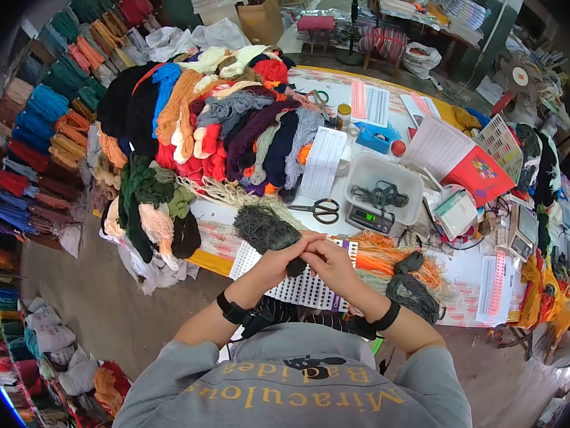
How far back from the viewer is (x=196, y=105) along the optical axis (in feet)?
2.22

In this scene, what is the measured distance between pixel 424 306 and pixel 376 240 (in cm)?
33.7

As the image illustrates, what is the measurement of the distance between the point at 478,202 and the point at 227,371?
114.2 cm

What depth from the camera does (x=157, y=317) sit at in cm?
142.6

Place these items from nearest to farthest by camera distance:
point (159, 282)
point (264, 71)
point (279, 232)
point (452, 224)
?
point (279, 232) < point (452, 224) < point (264, 71) < point (159, 282)

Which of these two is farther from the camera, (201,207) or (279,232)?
(201,207)

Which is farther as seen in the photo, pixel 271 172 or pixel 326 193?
pixel 326 193

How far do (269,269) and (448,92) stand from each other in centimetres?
274.8

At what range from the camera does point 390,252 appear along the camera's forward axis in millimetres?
738

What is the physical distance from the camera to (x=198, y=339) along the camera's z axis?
325 millimetres

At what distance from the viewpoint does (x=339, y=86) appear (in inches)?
40.61

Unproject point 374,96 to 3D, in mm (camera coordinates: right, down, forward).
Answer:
(476, -631, 989)

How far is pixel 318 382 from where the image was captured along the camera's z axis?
23.3cm

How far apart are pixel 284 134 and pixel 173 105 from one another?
0.45m

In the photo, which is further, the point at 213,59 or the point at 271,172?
the point at 213,59

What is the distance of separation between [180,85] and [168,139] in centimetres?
25.6

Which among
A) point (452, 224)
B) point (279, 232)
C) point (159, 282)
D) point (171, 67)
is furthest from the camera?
point (159, 282)

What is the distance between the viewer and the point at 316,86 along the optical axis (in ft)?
3.41

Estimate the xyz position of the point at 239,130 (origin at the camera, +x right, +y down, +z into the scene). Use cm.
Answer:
(-16.1, -29.6, 72.5)

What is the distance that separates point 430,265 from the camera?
72.7 centimetres

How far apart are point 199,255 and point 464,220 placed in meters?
1.09

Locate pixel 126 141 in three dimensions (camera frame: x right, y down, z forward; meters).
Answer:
(-0.694, -0.318, 0.737)

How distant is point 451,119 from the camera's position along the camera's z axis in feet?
3.05
